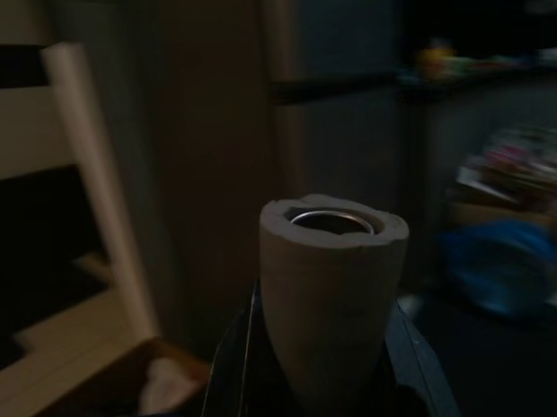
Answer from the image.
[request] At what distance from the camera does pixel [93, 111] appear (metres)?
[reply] Approximately 0.898 metres.
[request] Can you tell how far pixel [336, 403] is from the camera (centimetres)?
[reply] Approximately 6.8 centimetres.
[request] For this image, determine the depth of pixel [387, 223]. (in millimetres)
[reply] Approximately 69 millimetres.
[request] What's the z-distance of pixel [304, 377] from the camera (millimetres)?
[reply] Approximately 66 millimetres.
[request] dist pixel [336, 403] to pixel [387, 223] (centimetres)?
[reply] Approximately 3.5 centimetres.
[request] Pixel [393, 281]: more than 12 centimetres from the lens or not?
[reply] No.
